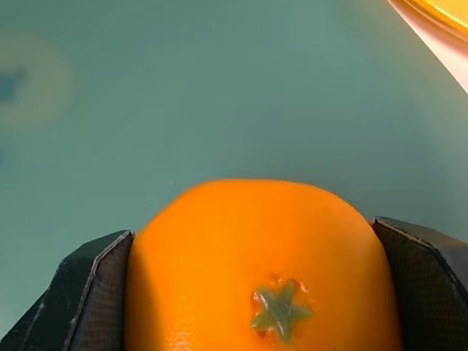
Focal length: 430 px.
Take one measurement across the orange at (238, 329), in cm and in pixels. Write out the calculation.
Physical span ≈ 5.1 cm
Edge pixels: (124, 329), (398, 329)
Span in pixels = 398 − 124 = 274 px
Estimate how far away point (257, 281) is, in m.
0.075
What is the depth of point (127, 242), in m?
0.090
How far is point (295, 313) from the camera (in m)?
0.073
